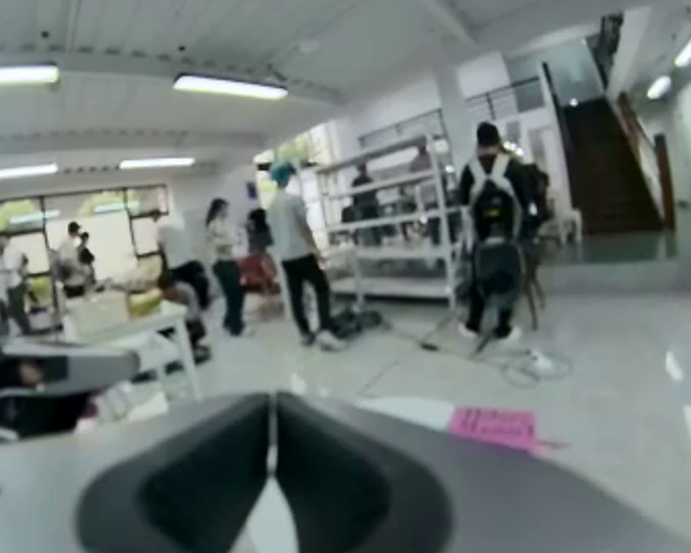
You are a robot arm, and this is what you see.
From the camera, how far is the surface at [513, 17]? Tell me briefly.
Somewhere near 2.47 meters.
Does the surface at [490, 157] lie farther from the camera than the surface at [385, 44]?
no
Quick one: depth of the surface at [7, 85]? Tell me briefly.
Looks like 1.39 meters.
For my depth test, please say which of the surface at [311, 91] and the surface at [126, 235] is the farther object. Tell me briefly.
It's the surface at [126, 235].
